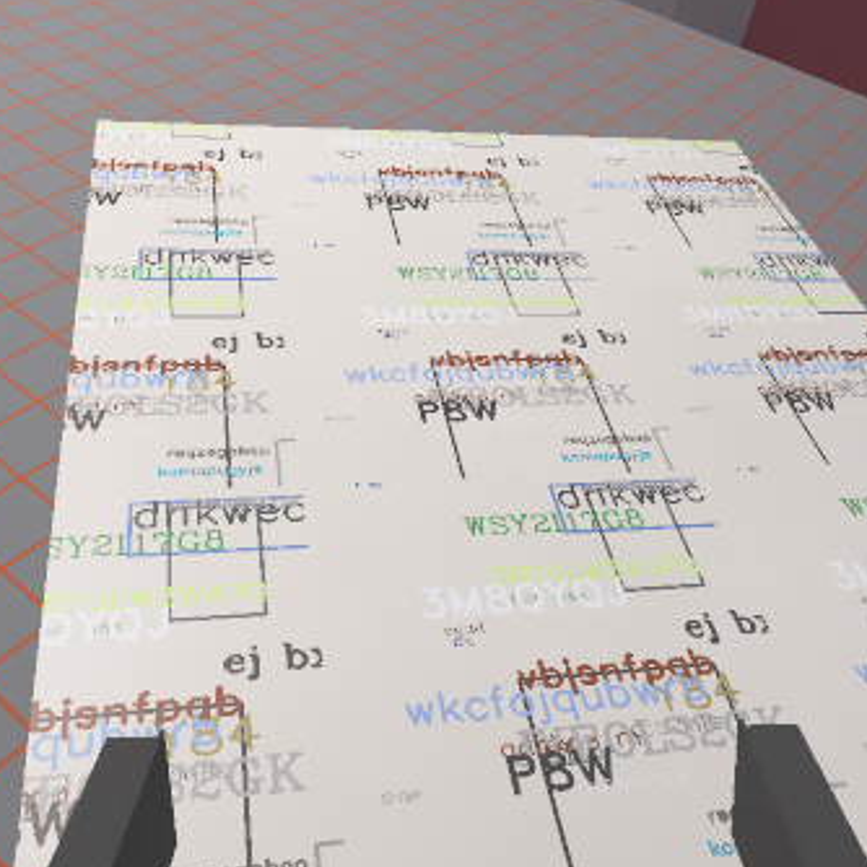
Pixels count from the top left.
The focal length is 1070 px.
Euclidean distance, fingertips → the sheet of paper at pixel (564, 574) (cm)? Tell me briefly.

approx 6.6 cm

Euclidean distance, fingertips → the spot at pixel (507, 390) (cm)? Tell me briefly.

approx 11.3 cm

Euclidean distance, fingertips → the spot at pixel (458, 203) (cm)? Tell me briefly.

approx 19.1 cm

